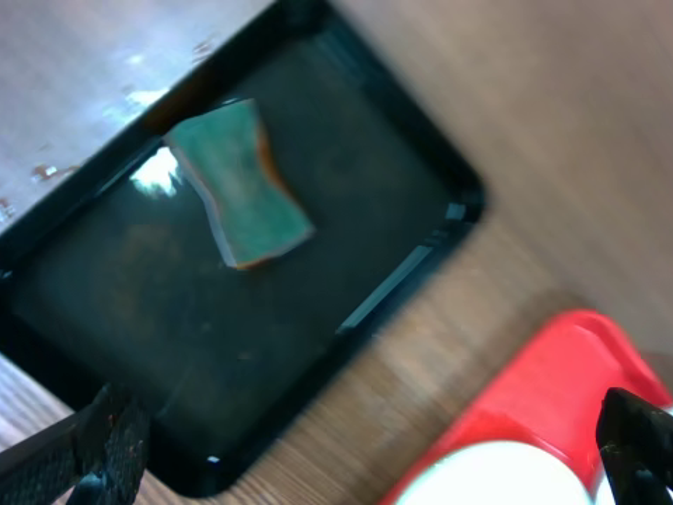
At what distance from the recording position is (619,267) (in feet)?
1.202

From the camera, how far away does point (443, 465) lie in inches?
13.10

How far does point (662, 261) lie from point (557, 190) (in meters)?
0.124

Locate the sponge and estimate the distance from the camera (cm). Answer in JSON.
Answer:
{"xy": [239, 183], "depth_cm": 27.6}

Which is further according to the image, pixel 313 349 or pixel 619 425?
pixel 313 349

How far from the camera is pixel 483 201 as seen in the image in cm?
32.9

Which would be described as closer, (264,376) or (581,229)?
(264,376)

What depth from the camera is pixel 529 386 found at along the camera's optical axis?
0.350 metres

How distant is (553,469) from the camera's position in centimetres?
34.1

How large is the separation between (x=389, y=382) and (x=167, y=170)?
0.208 meters

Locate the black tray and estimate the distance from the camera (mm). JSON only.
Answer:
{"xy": [386, 155], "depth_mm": 321}

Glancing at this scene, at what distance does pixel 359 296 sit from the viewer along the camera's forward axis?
321 millimetres

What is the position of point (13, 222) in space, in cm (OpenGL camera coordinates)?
(-19.1, 1.8, -28.4)

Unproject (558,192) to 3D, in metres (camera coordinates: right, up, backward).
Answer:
(0.180, 0.048, -0.355)

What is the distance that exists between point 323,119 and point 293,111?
0.020m

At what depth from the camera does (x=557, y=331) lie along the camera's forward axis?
354 millimetres

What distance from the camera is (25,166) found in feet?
0.933

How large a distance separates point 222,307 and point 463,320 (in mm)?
175

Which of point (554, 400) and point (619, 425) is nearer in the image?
point (619, 425)
